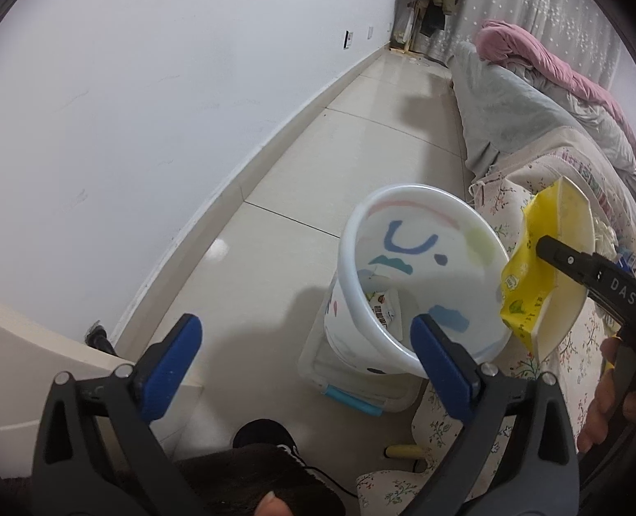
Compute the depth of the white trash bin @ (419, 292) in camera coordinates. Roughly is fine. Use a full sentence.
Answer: The range from the camera to the white trash bin @ (419, 292) is 36 centimeters.
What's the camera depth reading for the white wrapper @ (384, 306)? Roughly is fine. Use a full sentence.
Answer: The white wrapper @ (384, 306) lies at roughly 37 centimeters from the camera.
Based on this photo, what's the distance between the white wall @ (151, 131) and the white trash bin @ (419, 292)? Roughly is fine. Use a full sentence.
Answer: In the real scene, the white wall @ (151, 131) and the white trash bin @ (419, 292) are separated by 46 centimeters, point to point.
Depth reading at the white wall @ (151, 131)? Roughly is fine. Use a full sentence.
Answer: The white wall @ (151, 131) is at a depth of 27 centimeters.
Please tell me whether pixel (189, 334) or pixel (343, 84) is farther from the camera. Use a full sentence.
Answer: Of the pair pixel (189, 334) and pixel (343, 84), the one farther out is pixel (343, 84).
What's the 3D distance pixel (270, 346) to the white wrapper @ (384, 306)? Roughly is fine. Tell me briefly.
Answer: Straight-line distance, pixel (270, 346) to the white wrapper @ (384, 306): 22 centimeters.
